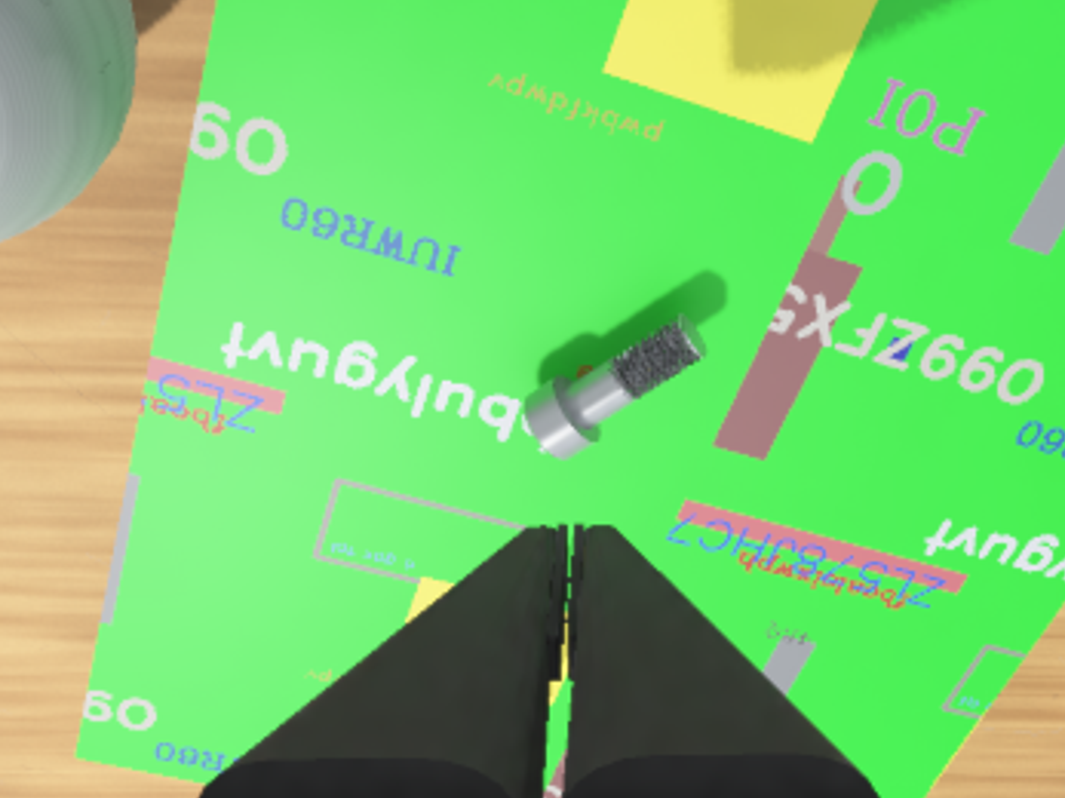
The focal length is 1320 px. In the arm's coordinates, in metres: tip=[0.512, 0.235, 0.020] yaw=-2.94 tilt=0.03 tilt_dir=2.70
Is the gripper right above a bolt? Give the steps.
Bolt: at (609, 388)
Where the gripper would land: (581, 304)
Offset right in the picture ≈ 0.004 m
Offset up in the picture ≈ -0.010 m
Picture right, in the arm's axes = (cos(yaw), sin(yaw)) = (cos(-2.94), sin(-2.94)) = (-0.980, -0.200)
Picture up, in the arm's axes = (-sin(yaw), cos(yaw)) = (0.200, -0.980)
Move = offset right × picture right + offset up × picture up = 0.004 × (-0.980, -0.200) + (-0.010) × (0.200, -0.980) = (-0.006, 0.009) m
New position = tip + move = (0.512, 0.235) + (-0.006, 0.009) = (0.506, 0.244) m
Distance to move = √((-0.006)² + 0.009²) = 0.011 m
Lined up (within 0.02 m)? 0.011 < 0.02, so yes
